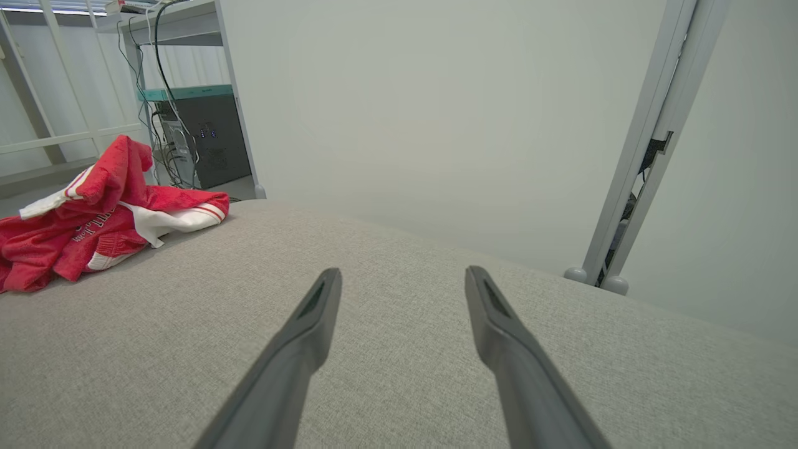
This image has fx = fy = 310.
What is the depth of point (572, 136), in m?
0.486
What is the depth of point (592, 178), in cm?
49.5
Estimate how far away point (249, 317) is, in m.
0.267
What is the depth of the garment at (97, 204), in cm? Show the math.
Actual span ≈ 10.9 cm
Edges: (84, 171), (121, 262)
Apparent span = √((121 − 84)² + (262 − 171)²) = 98 px
Depth = focal length × actual span / apparent span = 310 × 10.9 / 98 = 34.5 cm
